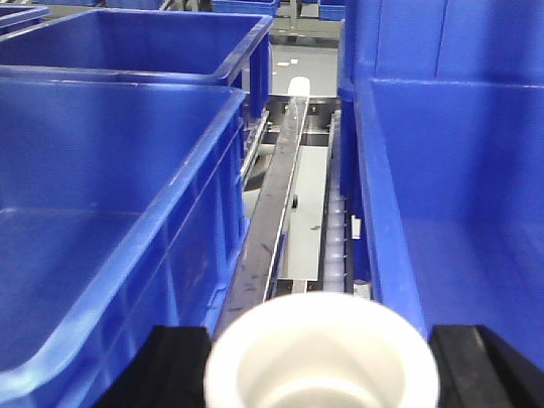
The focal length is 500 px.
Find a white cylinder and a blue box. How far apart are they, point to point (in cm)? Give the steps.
White cylinder: pixel (336, 357), depth ≈ 10.7 cm
Blue box: pixel (120, 219), depth ≈ 55.7 cm
Gap in the image plane ≈ 22.6 cm
Depth gap = 55.7 − 10.7 = 45.0 cm
Distance = √(gap in the image plane² + depth gap²) = √(22.6² + 45.0²) = 50.4 cm
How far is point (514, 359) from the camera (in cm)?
9.6
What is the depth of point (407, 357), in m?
0.095
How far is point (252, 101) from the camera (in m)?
0.908
